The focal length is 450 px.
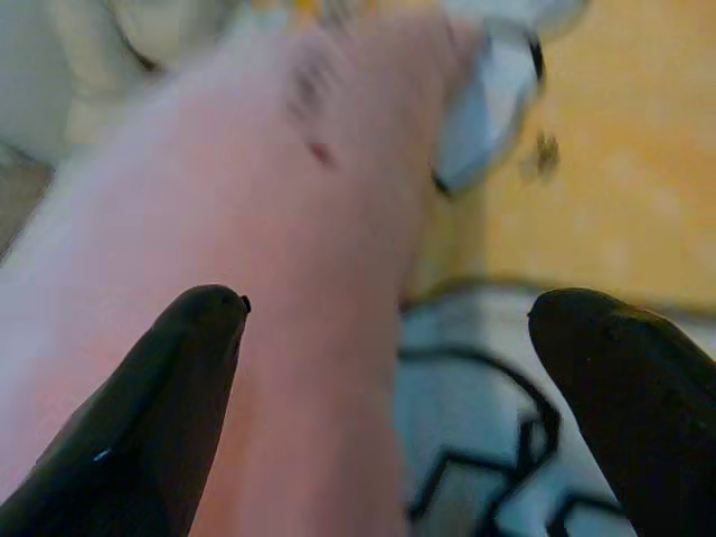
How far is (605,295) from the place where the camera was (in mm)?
87

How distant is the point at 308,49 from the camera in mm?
223

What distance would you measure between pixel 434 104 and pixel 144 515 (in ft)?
0.788

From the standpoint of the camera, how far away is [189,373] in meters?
0.073

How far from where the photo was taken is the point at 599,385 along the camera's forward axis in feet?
0.264

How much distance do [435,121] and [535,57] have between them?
0.064 metres

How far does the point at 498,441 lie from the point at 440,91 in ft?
0.622

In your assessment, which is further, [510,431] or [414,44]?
[414,44]

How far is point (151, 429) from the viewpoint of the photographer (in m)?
0.062

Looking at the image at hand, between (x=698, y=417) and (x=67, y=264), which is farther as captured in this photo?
(x=67, y=264)

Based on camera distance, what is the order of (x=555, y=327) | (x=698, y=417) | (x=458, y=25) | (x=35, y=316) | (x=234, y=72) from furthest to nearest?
(x=458, y=25) > (x=234, y=72) > (x=35, y=316) > (x=555, y=327) > (x=698, y=417)

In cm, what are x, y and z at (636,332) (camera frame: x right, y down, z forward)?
(4.4, 1.1, 7.2)

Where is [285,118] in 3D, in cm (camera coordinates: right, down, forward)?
(-3.2, -6.5, 20.0)

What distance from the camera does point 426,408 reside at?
0.185 meters

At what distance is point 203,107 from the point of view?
205mm

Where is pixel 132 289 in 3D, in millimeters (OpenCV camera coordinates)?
(-80, 9, 159)

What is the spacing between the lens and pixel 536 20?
25.4 cm

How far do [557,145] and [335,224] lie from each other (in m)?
0.117

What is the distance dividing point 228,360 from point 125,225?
106mm

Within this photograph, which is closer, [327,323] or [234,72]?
[327,323]

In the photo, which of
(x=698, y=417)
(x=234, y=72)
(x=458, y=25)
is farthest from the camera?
(x=458, y=25)

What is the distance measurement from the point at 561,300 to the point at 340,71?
0.556 ft

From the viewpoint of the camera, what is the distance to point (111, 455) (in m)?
0.057
